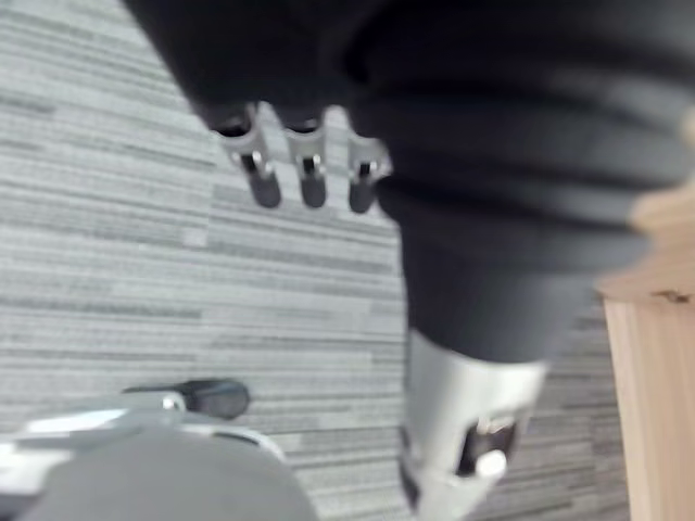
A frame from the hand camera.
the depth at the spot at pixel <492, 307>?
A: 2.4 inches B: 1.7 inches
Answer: A
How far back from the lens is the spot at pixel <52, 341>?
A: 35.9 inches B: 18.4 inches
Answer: B
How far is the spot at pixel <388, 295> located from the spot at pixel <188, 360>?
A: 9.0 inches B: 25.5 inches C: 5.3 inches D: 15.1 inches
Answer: D
